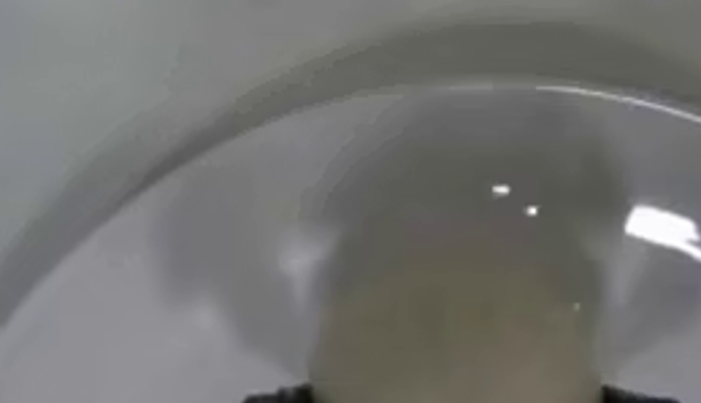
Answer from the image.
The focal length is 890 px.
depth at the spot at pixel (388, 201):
23.4 cm.
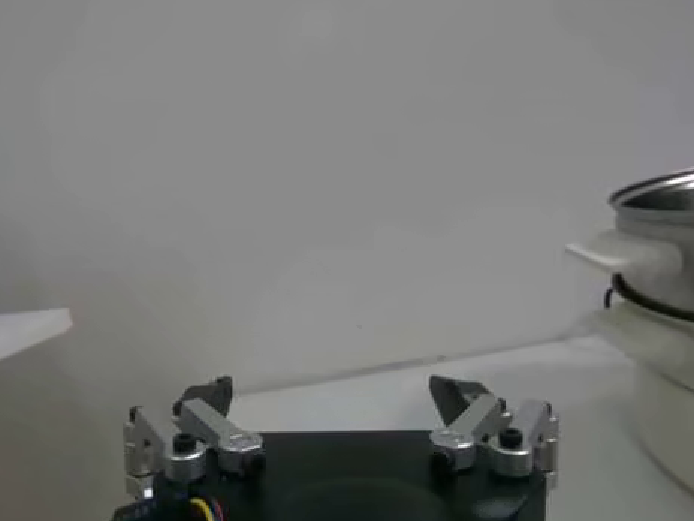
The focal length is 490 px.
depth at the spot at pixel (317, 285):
68.2 cm.
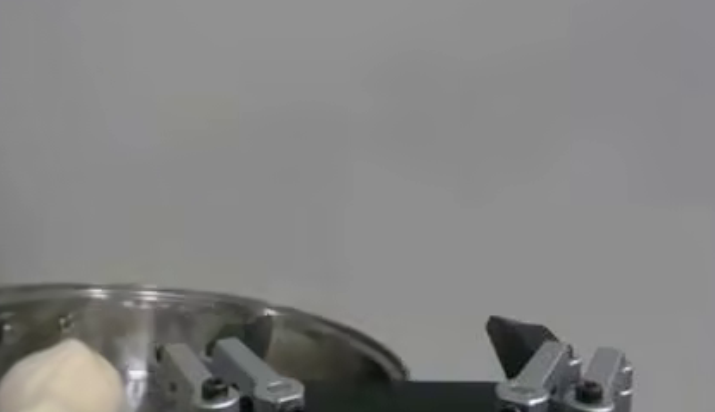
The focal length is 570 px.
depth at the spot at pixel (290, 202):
68.5 cm.
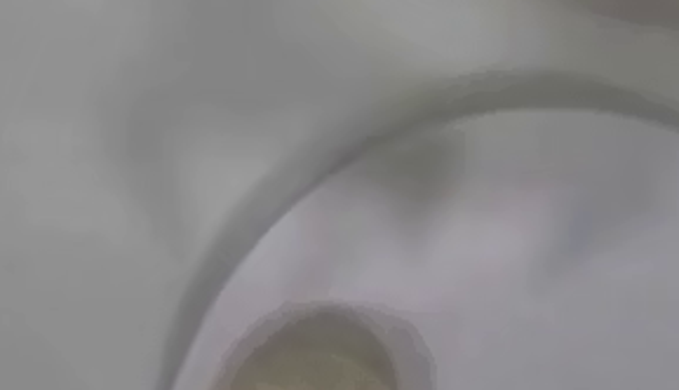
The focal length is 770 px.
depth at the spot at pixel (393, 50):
34.1 cm.
